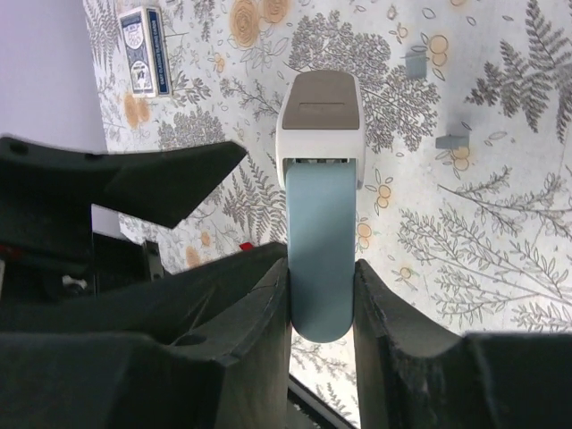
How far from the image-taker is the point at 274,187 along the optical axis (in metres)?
0.349

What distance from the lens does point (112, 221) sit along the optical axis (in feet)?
2.425

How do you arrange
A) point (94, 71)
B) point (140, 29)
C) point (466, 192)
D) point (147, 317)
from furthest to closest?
point (94, 71) → point (140, 29) → point (466, 192) → point (147, 317)

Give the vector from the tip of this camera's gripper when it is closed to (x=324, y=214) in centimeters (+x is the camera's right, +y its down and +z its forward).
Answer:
(-0.2, -2.0, -2.7)

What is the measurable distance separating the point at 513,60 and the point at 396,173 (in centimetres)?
9.3

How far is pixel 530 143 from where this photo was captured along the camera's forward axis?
183 millimetres

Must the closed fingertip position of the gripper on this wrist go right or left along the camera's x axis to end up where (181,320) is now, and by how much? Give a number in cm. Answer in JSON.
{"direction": "left", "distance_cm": 5.9}

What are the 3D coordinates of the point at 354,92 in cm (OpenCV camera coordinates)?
(2.3, -4.0, 12.6)

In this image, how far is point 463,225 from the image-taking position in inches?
8.71

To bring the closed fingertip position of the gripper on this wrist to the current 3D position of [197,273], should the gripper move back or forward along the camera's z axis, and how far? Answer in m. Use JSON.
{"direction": "forward", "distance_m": 0.021}

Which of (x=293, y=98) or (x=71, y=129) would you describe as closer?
(x=293, y=98)

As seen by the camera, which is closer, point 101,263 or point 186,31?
point 101,263

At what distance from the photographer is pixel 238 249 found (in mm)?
425

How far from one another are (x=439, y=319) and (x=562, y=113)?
147mm

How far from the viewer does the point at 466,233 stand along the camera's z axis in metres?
0.221

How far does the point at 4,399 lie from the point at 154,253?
22.6cm

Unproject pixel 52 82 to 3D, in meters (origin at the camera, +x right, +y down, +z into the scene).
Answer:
(-0.351, -0.199, 0.621)

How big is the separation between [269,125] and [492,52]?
0.619 ft

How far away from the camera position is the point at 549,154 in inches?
7.00

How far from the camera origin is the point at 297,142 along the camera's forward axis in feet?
0.382

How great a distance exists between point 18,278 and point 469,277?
240 mm

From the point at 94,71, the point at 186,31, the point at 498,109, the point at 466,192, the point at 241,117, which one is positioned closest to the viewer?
the point at 498,109

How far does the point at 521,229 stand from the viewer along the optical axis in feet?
0.645

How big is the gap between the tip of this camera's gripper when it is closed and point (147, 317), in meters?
0.073

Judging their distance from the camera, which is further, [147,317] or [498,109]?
[498,109]

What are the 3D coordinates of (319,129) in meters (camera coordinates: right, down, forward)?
(0.010, -0.025, 0.115)

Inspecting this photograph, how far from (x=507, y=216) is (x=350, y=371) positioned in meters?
0.202
